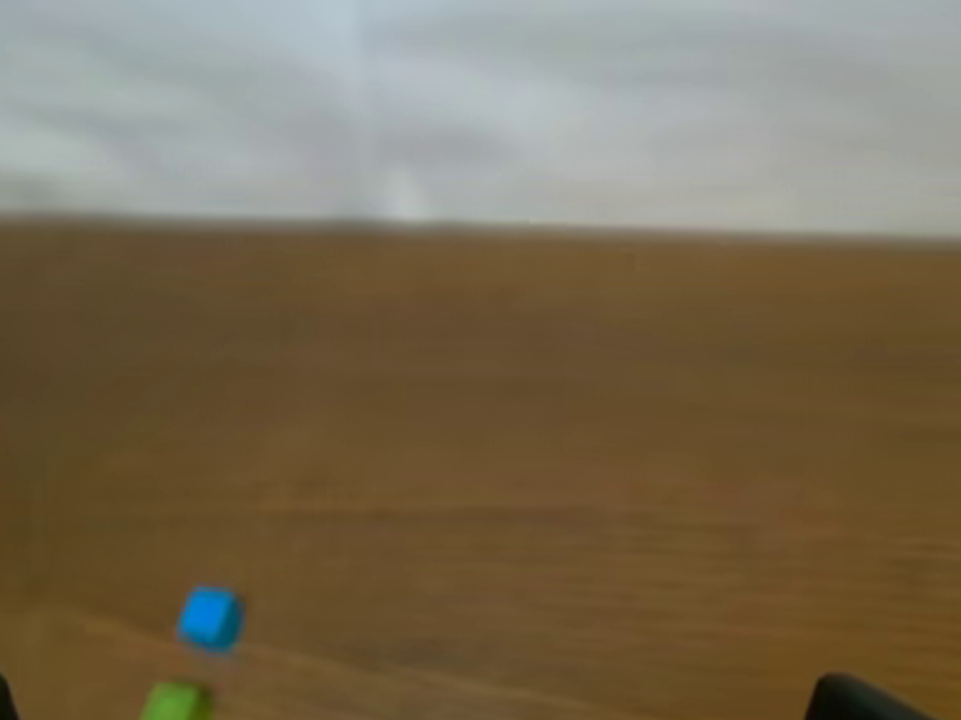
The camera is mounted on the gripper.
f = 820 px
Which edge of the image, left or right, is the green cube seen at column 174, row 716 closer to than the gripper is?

left

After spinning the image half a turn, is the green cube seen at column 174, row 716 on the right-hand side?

yes

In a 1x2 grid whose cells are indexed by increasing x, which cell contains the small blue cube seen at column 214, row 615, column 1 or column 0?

column 0

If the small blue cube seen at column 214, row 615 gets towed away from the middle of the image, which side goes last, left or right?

right

